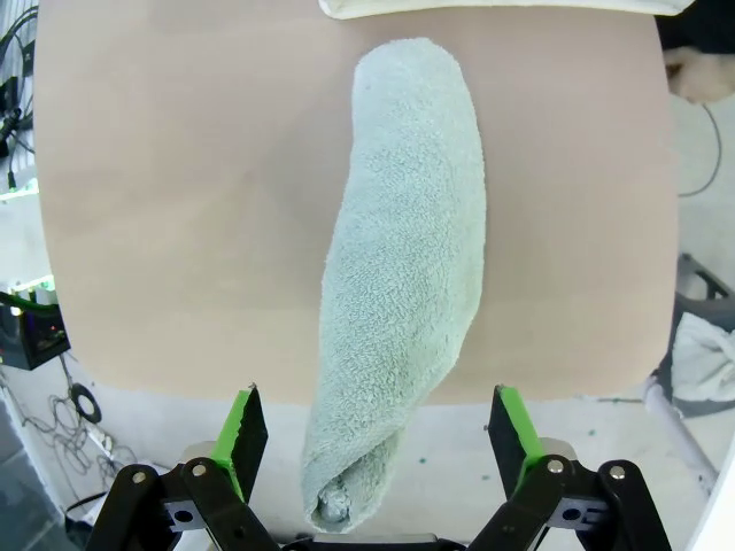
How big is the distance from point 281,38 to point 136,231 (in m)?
0.209

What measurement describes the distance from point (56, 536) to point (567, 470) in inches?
148.79

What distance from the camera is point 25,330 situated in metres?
1.036

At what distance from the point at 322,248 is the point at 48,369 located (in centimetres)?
225.6

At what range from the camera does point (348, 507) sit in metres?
0.101

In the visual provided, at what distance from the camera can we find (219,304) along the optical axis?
334mm

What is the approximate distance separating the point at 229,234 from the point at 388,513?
5.197 feet

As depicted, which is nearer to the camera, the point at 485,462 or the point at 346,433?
the point at 346,433

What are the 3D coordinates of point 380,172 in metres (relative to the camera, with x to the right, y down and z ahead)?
(0.005, -0.049, 0.176)

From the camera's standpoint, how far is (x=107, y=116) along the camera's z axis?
310 mm

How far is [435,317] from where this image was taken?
143 mm

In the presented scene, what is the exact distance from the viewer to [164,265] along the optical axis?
336mm

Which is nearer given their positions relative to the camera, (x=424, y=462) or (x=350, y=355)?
(x=350, y=355)

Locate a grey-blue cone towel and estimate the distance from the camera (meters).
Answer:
(403, 286), 0.141 meters

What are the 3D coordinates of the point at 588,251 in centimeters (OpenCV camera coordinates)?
(15.5, -2.3, 26.5)

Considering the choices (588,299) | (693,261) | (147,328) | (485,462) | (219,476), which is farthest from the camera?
(485,462)

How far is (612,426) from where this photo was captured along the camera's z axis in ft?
3.991

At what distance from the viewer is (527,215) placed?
268 millimetres
